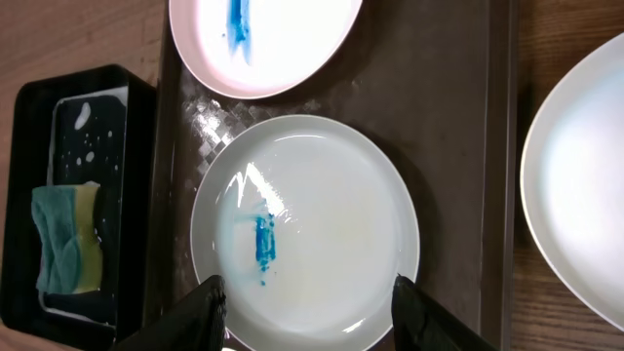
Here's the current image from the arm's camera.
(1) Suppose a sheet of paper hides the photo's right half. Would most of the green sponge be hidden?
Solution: no
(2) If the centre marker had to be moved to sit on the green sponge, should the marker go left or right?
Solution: left
